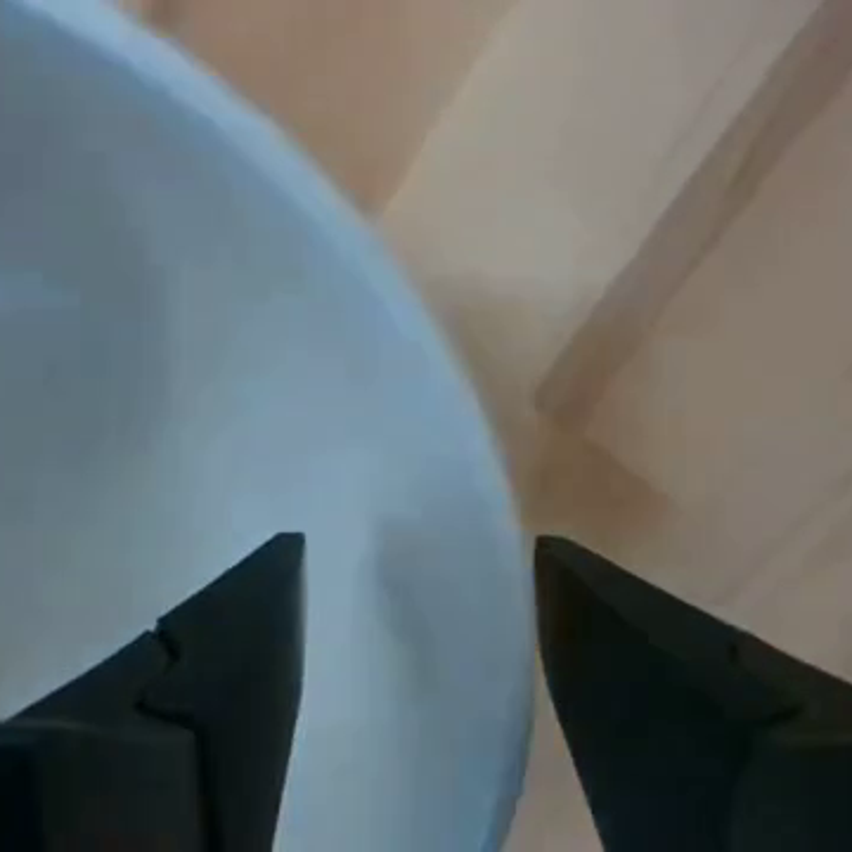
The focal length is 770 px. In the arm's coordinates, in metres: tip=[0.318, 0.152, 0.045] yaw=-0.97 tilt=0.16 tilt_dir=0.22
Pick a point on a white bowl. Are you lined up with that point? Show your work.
White bowl: at (17, 351)
Going straight down, the gripper lands at: (415, 547)
Gap right in the picture: about -0.068 m
Gap up in the picture: about 0.028 m
Picture right, in the arm's axes = (cos(yaw), sin(yaw)) = (cos(-0.97), sin(-0.97)) = (0.565, -0.825)
Picture up, in the arm's axes = (-sin(yaw), cos(yaw)) = (0.825, 0.565)
Move = gap right * picture right + gap up * picture up = -0.068 * (0.565, -0.825) + 0.028 * (0.825, 0.565) = (-0.015, 0.072) m
New position = tip + move = (0.318, 0.152) + (-0.015, 0.072) = (0.303, 0.224) m
Distance to move = sqrt((-0.015)^2 + 0.072^2) = 0.074 m
Lined up (within 0.02 m)? 0.074 >= 0.02, so no
